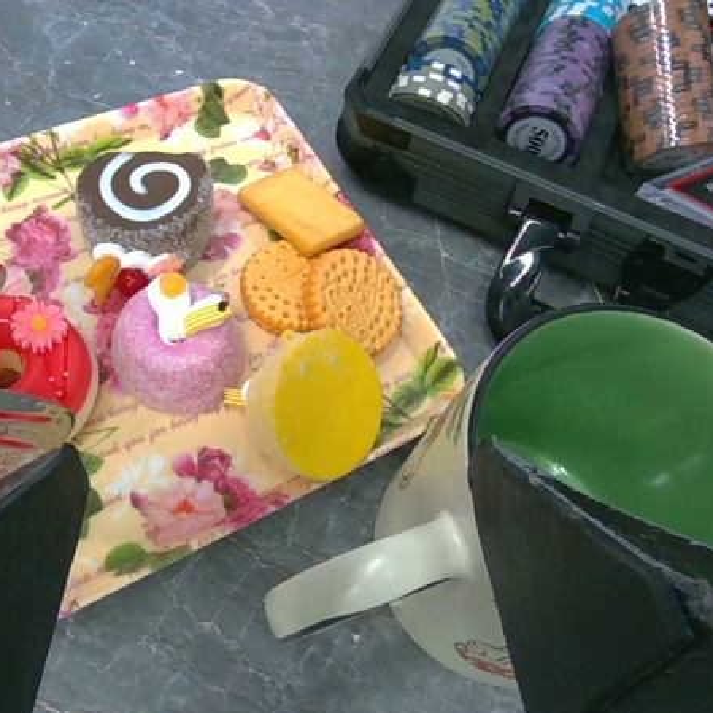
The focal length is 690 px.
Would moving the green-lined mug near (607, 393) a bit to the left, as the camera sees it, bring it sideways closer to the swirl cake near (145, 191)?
yes

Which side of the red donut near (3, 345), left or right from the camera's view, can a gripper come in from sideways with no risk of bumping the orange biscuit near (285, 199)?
left

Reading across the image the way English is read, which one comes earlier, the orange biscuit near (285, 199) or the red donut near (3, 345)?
the red donut

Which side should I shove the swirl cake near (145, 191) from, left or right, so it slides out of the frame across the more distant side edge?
left

